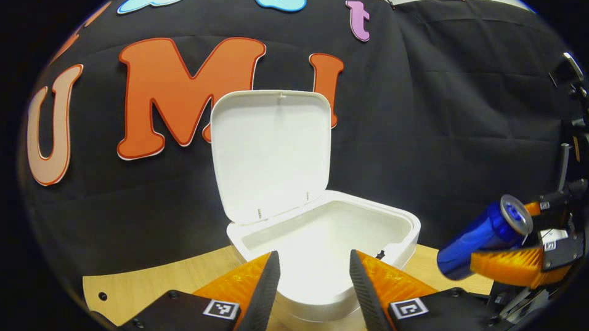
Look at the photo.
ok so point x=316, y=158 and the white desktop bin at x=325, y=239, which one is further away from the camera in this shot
the white desktop bin at x=325, y=239
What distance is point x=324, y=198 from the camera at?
approximately 32.9 centimeters
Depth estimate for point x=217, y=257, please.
approximately 49.9 centimeters
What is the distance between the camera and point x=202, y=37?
approximately 31.7 centimeters
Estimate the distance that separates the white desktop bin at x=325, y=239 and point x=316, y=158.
approximately 18.6 centimeters
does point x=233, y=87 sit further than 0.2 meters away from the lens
yes
